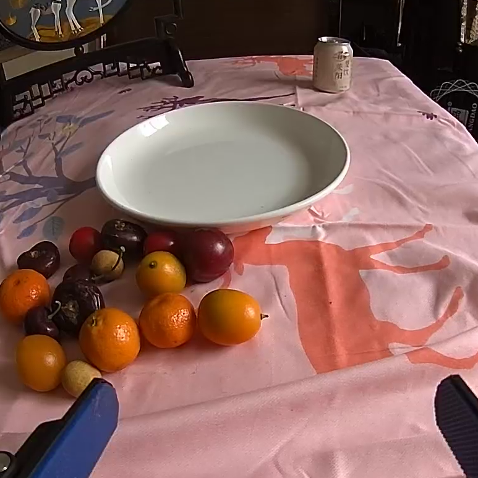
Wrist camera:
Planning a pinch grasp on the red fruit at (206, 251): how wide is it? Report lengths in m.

It's about 0.038 metres across.

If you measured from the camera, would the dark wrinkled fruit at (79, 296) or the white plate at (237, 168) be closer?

The dark wrinkled fruit, it seems.

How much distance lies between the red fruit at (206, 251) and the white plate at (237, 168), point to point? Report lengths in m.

Roughly 0.154 metres.

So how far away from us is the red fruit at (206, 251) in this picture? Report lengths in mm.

About 268 millimetres.

